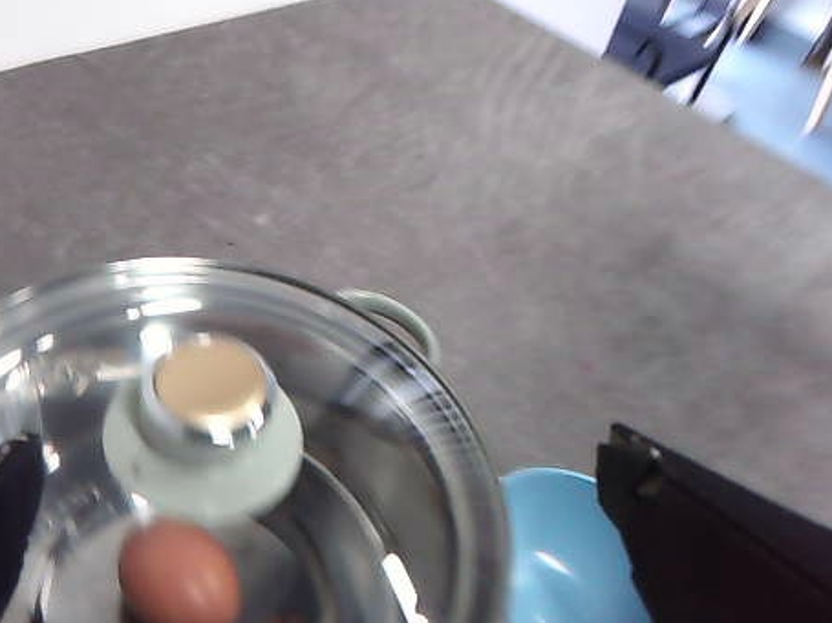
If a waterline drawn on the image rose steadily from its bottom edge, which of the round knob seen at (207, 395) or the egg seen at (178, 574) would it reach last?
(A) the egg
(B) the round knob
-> B
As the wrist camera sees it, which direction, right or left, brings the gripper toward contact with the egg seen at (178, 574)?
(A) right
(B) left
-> B
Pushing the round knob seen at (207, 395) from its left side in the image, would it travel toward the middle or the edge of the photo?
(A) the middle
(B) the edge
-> A
